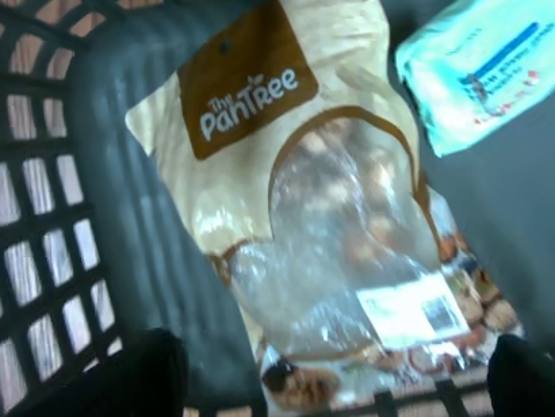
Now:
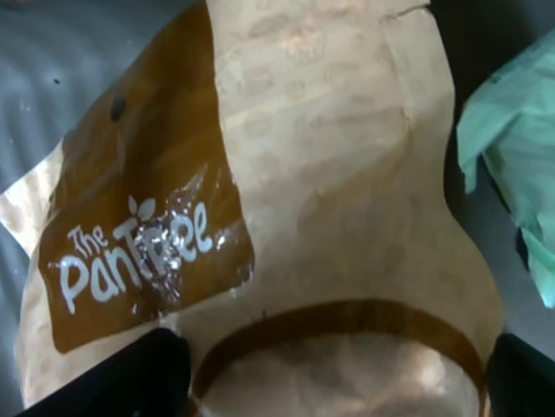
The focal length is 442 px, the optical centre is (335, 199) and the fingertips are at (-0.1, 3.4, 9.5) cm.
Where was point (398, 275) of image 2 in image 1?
[372, 102]
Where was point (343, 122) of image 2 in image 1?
[348, 37]
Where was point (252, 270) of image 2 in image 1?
[317, 91]
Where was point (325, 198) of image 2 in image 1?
[344, 65]
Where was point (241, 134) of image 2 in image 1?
[308, 43]
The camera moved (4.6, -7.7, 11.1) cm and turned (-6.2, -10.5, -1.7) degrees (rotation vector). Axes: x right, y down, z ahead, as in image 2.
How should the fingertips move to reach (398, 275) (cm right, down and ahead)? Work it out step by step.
Same point in image 1: (372, 102)
Lens distortion: small
Corrected for the turn = (372, 102) rotated by (6.2, 10.5, 1.7) degrees = (462, 48)
Shift in y = 48 - 275 = -227 px
Pixels from centre = 48 - 199 = -151 px
Depth = (focal length * move down - pixels from centre * move ahead) / shift = (442 * (-7.7) - (-151) * 11.1) / (-227) = (-3403.4 - (-1676.1)) / (-227) = -1727.3 / (-227) = 7.6 cm
Right of the camera = (x - centre x) * depth / focal length = (398 - 335) * 7.6 / 442 = 1.1 cm
Down from the camera = (y - centre y) * depth / focal length = (275 - 199) * 7.6 / 442 = 1.3 cm
Offset = (right, down, depth) - fingertips = (1.1, 1.3, 7.6) - (-0.1, 3.4, 9.5) = (1.2, -2.1, -1.9) cm
Would closing now pinch that exact spot? no
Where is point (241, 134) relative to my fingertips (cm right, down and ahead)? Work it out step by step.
Same point in image 1: (308, 43)
Lens distortion: small
Corrected for the turn = (308, 43) rotated by (6.2, 10.5, 1.7) degrees = (396, -14)
Shift in x = 396 - 241 = 155 px
Pixels from centre = 396 - 335 = 61 px
Depth = (focal length * move right - pixels from centre * move ahead) / shift = (442 * 4.6 - 61 * 11.1) / 155 = (2033.2 - 677.1) / 155 = 1356.1 / 155 = 8.7 cm
Right of the camera = (x - centre x) * depth / focal length = (241 - 335) * 8.7 / 442 = -1.9 cm
Down from the camera = (y - centre y) * depth / focal length = (134 - 199) * 8.7 / 442 = -1.3 cm
Offset = (right, down, depth) - fingertips = (-1.9, -1.3, 8.7) - (-0.1, 3.4, 9.5) = (-1.8, -4.7, -0.8) cm
Would closing now pinch that exact spot? no
